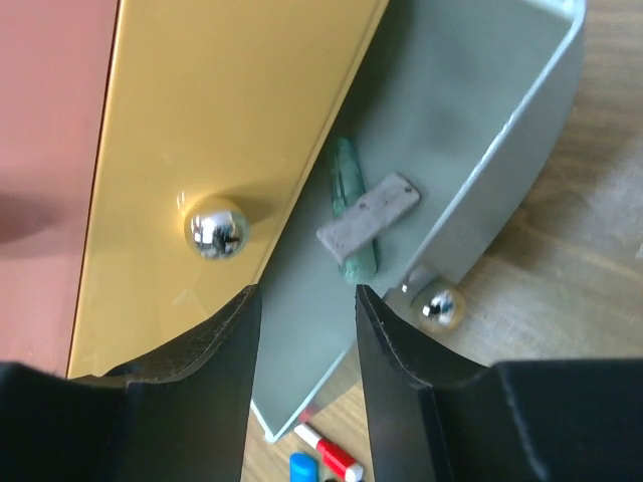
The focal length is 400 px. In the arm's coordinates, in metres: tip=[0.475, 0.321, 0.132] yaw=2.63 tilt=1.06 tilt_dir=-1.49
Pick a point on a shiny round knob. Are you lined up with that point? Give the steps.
Shiny round knob: pixel (217, 230)
Where the gripper would land if lowered straight down: (450, 267)
Error right in the image ≈ -0.014 m
Error up in the image ≈ 0.025 m
Image right, in the arm's axes = (cos(yaw), sin(yaw)) = (cos(2.63), sin(2.63)) = (-0.872, 0.490)
Image up, in the arm's axes = (-sin(yaw), cos(yaw)) = (-0.490, -0.872)
Move = error right · image right + error up · image up = -0.014 · (-0.872, 0.490) + 0.025 · (-0.490, -0.872) = (0.000, -0.029) m
Goal = tip + move = (0.475, 0.321) + (0.000, -0.029) = (0.475, 0.292) m
Length of the move = √(0.000² + (-0.029)²) = 0.029 m
Lined up (within 0.02 m)? 0.029 ≥ 0.02, so no
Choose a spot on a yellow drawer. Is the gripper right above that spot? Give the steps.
Yellow drawer: pixel (226, 90)
Where the gripper would land if lowered straight down: (450, 267)
Error right in the image ≈ 0.005 m (measured parallel to the ground, though from here the point appears left of the landing spot)
Error up in the image ≈ 0.067 m
Image right, in the arm's axes = (cos(yaw), sin(yaw)) = (cos(2.63), sin(2.63)) = (-0.872, 0.490)
Image up, in the arm's axes = (-sin(yaw), cos(yaw)) = (-0.490, -0.872)
Move = error right · image right + error up · image up = 0.005 · (-0.872, 0.490) + 0.067 · (-0.490, -0.872) = (-0.037, -0.056) m
Goal = tip + move = (0.475, 0.321) + (-0.037, -0.056) = (0.438, 0.265) m
Length of the move = √((-0.037)² + (-0.056)²) = 0.067 m
Lined up (within 0.02 m)? 0.067 ≥ 0.02, so no
